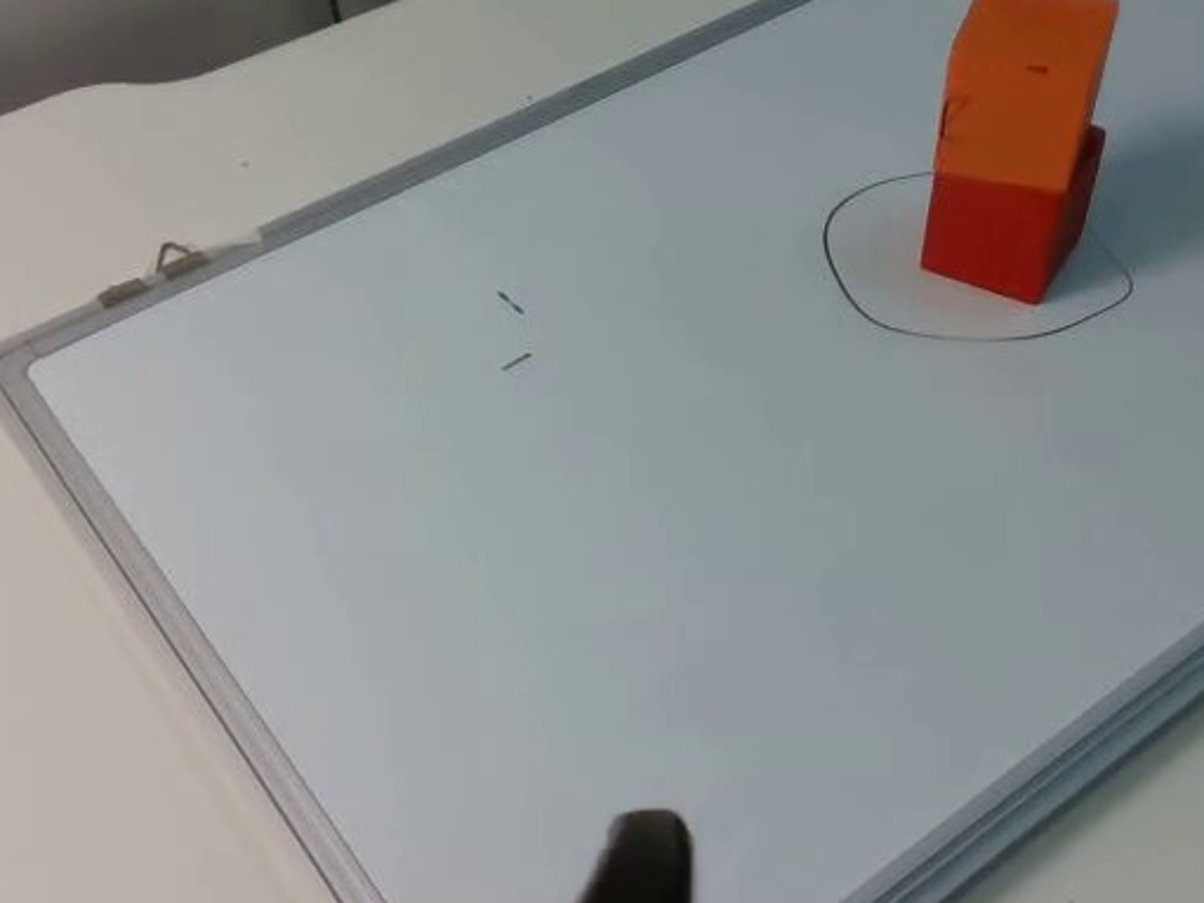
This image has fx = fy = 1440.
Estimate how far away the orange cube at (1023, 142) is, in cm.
54.6
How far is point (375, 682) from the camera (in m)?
0.465
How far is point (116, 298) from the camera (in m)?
0.595
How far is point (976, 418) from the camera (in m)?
0.531
